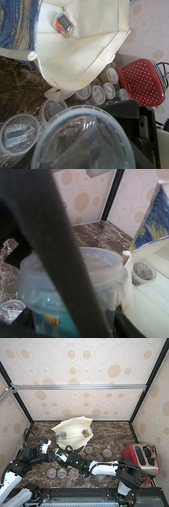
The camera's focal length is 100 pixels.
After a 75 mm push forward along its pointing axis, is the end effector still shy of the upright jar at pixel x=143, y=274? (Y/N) Y
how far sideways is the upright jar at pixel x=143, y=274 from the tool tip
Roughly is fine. right: 223 mm
